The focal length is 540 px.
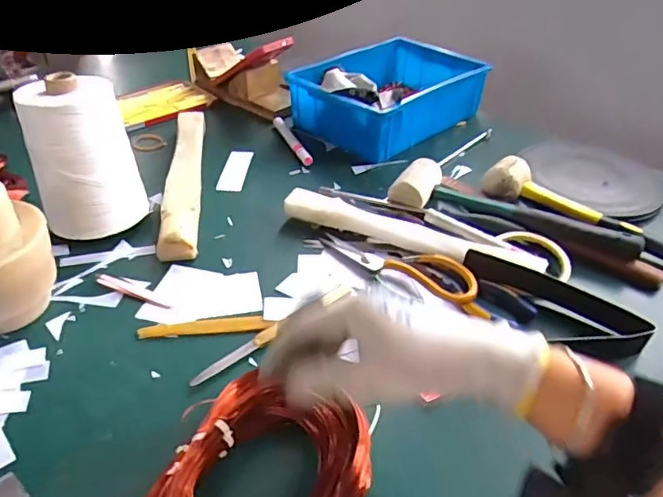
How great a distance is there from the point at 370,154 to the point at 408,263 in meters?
0.240

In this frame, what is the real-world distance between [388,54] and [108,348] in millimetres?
758

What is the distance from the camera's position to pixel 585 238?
2.064 ft

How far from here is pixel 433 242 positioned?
58.7 centimetres

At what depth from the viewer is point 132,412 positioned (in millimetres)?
442

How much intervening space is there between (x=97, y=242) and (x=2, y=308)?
0.501ft

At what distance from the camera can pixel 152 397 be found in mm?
452

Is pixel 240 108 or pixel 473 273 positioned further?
pixel 240 108

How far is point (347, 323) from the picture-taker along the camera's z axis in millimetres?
330

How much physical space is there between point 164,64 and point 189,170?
542 mm

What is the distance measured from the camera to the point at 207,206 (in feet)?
2.220

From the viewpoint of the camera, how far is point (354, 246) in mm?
617

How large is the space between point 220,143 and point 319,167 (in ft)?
0.569

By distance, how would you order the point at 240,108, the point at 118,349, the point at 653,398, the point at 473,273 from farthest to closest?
the point at 240,108 → the point at 473,273 → the point at 118,349 → the point at 653,398

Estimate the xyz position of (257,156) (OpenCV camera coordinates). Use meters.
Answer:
(-0.110, -0.136, 0.794)

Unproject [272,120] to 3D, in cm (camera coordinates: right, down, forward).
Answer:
(-9.7, -20.9, 88.0)

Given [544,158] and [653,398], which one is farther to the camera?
[544,158]

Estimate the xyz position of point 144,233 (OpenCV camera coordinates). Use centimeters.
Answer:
(-21.8, -1.8, 62.7)

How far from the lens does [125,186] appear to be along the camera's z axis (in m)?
0.617

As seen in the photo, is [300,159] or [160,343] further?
[300,159]

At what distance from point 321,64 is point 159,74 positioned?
1.489ft

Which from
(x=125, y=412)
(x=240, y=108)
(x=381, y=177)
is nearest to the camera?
(x=125, y=412)

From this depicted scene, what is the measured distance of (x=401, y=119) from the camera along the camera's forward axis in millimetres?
774
